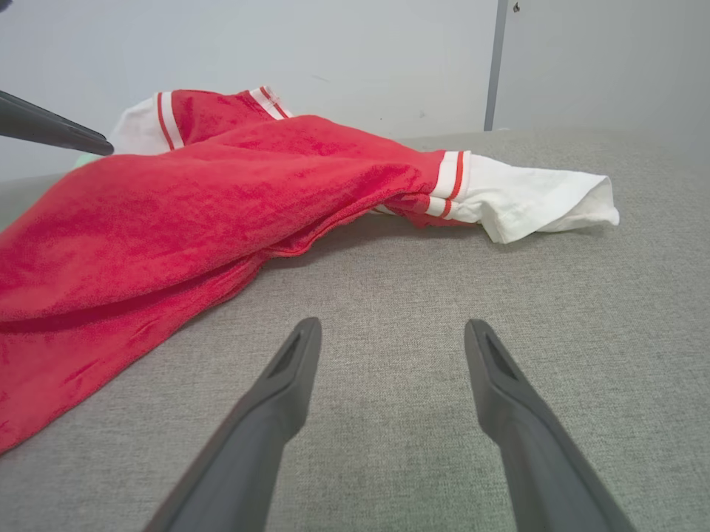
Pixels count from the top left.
(1) I want to know how far the point at (430, 178) is from the camera.
[A] 9.9 centimeters
[B] 21.1 centimeters
[C] 4.6 centimeters
[D] 2.2 centimeters
Solution: B
(2) I want to know how far the point at (55, 97) is from the camera.
[A] 16.1 centimeters
[B] 8.6 centimeters
[C] 30.0 centimeters
[D] 55.9 centimeters
Solution: D
(3) I want to know how far the point at (172, 95) is from the camera.
[A] 31.7 centimeters
[B] 16.2 centimeters
Solution: A
(4) I want to know how far the point at (382, 326) is from the camera.
[A] 28.3 centimeters
[B] 20.1 centimeters
Solution: B
